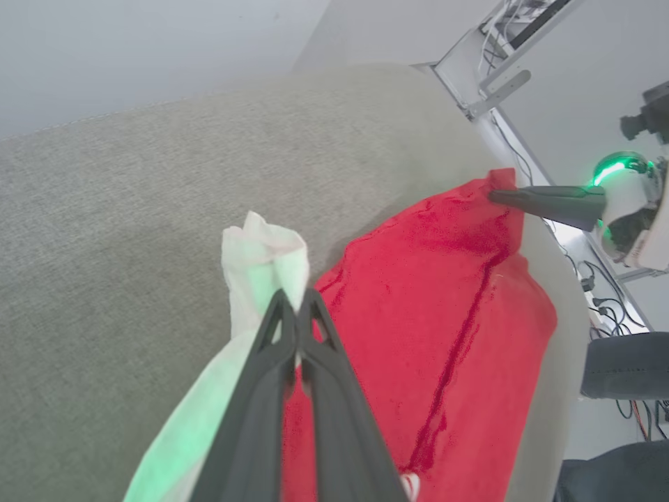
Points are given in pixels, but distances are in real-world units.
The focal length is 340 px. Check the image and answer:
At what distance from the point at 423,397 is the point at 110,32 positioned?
1.323ft

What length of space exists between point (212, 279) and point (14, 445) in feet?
0.40

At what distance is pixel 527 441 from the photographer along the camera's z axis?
33.5 cm

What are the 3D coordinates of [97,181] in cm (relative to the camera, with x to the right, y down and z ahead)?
(-15.3, -4.5, 20.4)

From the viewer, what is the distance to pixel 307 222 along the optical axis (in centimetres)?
28.0

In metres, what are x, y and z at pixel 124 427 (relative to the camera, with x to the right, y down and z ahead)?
(-0.102, 0.086, 0.158)

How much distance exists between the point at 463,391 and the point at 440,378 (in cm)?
2.5

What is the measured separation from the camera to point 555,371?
1.320 feet

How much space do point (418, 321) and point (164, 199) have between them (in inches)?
8.68

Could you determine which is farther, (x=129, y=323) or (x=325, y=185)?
(x=325, y=185)

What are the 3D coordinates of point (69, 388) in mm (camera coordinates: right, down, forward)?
(-127, 67, 152)

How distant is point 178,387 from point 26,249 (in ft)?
0.37

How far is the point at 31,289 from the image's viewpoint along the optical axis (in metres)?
0.16

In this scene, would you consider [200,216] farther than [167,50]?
No

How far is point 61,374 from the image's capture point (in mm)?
153

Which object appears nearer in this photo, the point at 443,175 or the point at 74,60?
the point at 74,60

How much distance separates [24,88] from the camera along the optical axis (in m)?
0.27

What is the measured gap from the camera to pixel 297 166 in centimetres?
30.3

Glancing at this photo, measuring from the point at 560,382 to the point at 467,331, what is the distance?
17.1 cm

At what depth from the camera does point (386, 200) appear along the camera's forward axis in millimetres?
347

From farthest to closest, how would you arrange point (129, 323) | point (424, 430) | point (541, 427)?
point (541, 427) > point (424, 430) > point (129, 323)

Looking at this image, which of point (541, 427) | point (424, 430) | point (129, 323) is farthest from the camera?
point (541, 427)

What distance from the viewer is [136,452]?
157 mm
